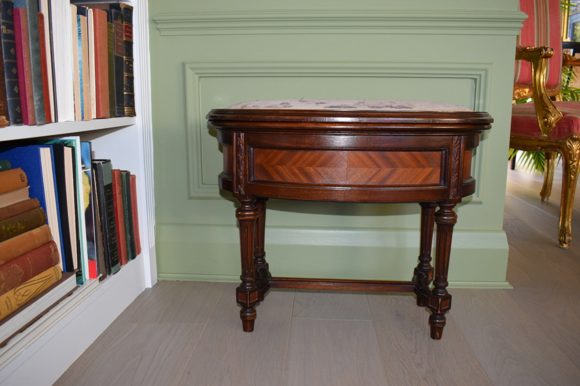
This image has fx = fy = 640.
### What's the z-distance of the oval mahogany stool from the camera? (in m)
1.29

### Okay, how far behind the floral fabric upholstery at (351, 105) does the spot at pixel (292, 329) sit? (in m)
0.22

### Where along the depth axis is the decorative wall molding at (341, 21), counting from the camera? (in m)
1.67

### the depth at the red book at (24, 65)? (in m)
1.22

